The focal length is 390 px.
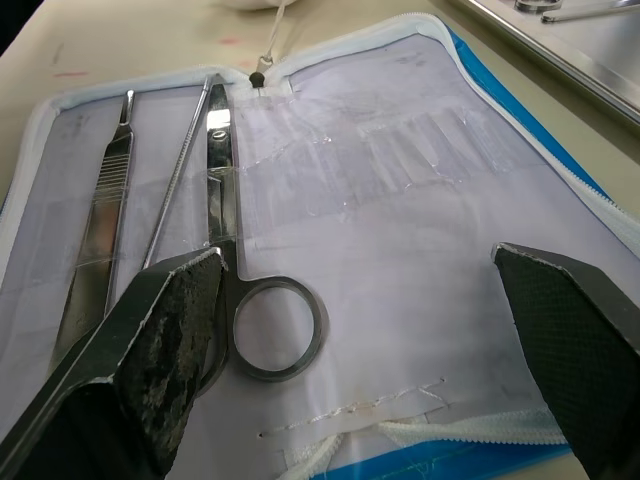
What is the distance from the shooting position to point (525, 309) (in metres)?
0.088

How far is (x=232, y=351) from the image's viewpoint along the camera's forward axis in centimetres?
9.1

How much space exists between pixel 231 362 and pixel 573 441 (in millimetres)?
69

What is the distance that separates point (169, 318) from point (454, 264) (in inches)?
2.67

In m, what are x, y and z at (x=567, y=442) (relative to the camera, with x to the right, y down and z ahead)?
(0.047, 0.039, 0.073)

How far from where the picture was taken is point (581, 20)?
163mm

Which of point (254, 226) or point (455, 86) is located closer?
point (254, 226)

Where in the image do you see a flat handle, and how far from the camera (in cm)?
(101, 214), 12.0 cm

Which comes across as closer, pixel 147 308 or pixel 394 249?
pixel 147 308

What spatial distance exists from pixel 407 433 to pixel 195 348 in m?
0.047

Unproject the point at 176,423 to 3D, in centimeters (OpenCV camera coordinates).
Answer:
(-2.6, 3.4, 7.1)

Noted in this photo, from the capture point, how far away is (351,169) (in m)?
0.121

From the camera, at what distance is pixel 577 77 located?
140 millimetres

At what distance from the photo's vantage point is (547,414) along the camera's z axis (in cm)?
7.6

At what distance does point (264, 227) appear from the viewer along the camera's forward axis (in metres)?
0.112

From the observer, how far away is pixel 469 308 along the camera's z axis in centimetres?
9.2

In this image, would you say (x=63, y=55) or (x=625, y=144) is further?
(x=63, y=55)

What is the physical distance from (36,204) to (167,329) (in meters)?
0.089

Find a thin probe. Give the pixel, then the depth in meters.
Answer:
(173, 187), 0.121 meters
